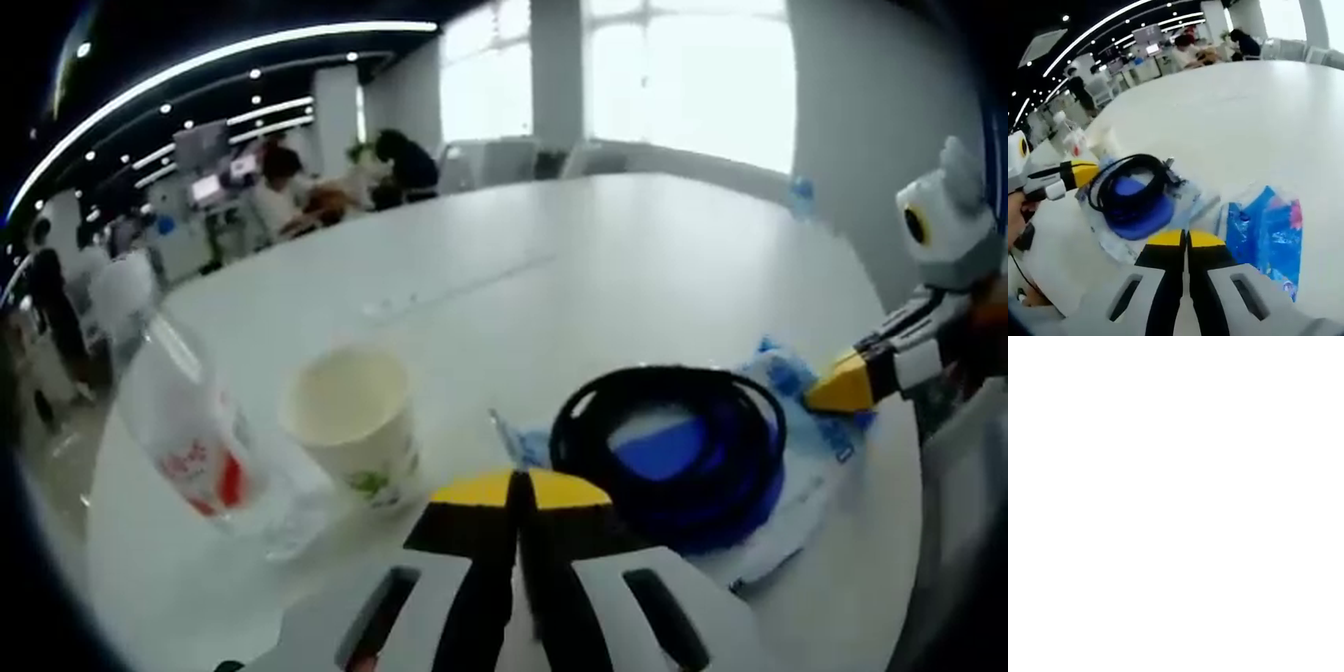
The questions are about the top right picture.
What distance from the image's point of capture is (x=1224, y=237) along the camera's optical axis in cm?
15.1

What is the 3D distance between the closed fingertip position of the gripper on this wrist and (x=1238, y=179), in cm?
10.7

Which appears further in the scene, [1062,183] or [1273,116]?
[1273,116]

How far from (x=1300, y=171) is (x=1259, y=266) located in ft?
0.511

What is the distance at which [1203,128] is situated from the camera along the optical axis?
30.8 cm

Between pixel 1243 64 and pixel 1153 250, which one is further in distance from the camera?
pixel 1243 64

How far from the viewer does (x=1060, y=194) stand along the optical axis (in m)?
0.155

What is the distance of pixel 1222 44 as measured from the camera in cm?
192.2

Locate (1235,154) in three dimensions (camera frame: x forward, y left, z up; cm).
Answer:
(23.1, -9.7, 2.2)

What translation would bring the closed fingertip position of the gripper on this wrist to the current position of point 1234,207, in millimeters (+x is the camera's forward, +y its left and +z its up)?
(32, -49, 6)

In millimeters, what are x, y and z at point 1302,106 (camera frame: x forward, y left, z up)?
(253, -322, 157)

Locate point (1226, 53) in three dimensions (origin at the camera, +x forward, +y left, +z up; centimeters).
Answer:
(192.4, -86.0, 201.8)

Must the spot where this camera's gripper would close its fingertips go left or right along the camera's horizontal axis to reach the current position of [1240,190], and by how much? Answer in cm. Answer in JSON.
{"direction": "right", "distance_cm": 6.8}

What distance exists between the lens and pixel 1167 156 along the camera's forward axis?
0.282m

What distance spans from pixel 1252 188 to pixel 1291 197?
0.193 ft

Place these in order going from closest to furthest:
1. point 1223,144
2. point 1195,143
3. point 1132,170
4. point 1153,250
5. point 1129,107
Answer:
1. point 1153,250
2. point 1132,170
3. point 1223,144
4. point 1195,143
5. point 1129,107

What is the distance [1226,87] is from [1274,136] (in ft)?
0.974

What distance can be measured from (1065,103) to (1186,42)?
4110mm

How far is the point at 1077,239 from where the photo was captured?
213 mm

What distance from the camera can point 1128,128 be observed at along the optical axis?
17.22 inches

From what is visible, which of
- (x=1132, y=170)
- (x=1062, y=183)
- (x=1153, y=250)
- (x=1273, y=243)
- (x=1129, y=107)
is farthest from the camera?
(x=1129, y=107)

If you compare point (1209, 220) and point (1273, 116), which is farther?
point (1273, 116)

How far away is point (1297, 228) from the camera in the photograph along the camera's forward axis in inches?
4.58

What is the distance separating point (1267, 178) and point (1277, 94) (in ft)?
1.045

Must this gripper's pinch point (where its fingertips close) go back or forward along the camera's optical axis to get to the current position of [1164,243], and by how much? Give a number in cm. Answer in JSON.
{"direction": "back", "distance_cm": 3.8}

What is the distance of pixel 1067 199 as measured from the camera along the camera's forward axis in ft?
1.009

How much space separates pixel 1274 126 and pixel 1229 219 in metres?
0.213
